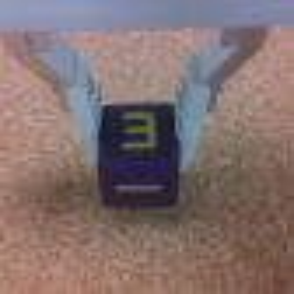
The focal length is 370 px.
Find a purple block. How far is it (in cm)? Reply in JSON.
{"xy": [138, 166], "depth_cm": 16.0}
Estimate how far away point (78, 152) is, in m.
0.223
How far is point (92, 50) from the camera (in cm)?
28.9
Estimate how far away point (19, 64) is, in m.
0.282
